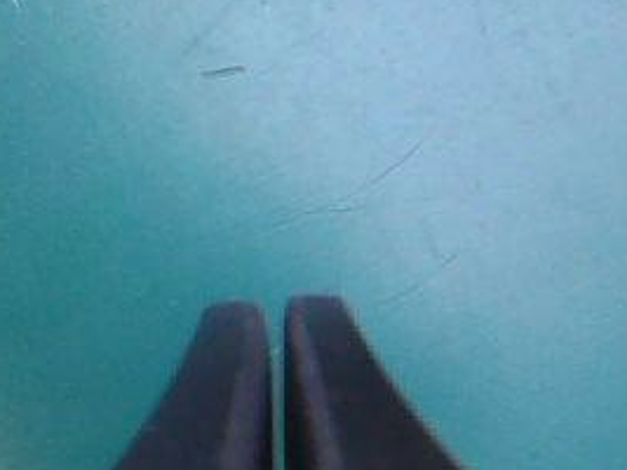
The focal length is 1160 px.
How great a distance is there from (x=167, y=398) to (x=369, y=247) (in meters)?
0.17

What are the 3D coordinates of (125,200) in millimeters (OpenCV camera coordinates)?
(-42, -8, 258)

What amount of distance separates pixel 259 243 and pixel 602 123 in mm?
81

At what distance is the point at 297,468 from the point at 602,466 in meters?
0.17

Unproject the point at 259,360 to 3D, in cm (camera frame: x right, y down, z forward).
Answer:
(-0.5, 1.1, 10.4)

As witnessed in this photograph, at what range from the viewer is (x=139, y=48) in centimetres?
25.8

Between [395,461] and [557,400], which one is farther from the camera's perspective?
[557,400]

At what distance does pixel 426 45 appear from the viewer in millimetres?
260

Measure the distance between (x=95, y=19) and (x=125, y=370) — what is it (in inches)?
3.08

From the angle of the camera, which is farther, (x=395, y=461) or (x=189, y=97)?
(x=189, y=97)

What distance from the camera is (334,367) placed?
0.334 feet

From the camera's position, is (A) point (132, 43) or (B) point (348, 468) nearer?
(B) point (348, 468)

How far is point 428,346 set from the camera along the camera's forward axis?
261 mm

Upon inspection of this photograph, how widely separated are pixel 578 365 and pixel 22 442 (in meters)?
0.12

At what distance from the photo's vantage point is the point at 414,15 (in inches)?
10.22

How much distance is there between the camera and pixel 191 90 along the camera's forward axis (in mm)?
258

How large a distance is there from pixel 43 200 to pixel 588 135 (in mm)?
122

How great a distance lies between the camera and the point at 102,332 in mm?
258

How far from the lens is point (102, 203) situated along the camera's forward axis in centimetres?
25.8

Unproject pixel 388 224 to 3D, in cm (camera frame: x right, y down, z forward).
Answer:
(1.7, -0.2, 26.0)

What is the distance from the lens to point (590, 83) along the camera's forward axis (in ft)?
0.86
